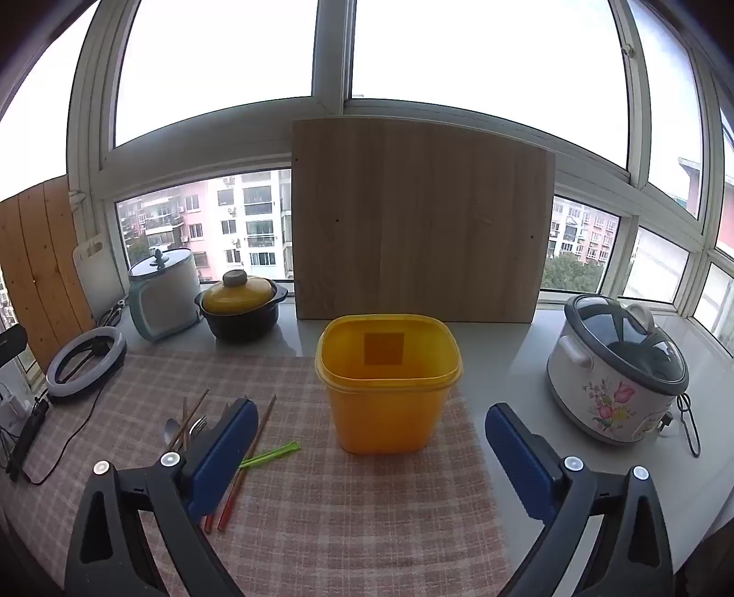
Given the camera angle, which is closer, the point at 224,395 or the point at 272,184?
the point at 224,395

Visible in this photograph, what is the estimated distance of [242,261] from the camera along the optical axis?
66.9 centimetres

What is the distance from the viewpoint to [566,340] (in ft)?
1.101

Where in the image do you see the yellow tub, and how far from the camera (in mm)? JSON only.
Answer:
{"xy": [390, 381], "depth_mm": 242}

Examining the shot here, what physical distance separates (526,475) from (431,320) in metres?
0.267

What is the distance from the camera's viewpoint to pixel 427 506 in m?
0.262

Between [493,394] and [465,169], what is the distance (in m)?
0.416

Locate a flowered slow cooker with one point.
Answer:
(620, 368)

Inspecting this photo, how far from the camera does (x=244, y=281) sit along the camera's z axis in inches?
19.54

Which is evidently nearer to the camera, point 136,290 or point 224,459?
point 224,459

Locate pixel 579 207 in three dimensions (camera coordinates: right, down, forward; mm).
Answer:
(601, -322, 597)

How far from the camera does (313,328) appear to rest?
566mm

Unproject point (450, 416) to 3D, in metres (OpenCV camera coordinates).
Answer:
(0.116, 0.139, 0.376)

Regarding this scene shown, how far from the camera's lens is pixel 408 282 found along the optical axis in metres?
0.566

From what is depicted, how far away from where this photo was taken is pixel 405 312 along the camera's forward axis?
594mm

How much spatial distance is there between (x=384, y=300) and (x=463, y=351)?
0.621ft

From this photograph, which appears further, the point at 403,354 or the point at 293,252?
the point at 293,252

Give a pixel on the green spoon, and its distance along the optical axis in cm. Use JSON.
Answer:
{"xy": [271, 456], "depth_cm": 30.8}

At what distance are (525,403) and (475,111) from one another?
0.618 meters

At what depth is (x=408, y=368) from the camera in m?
0.370
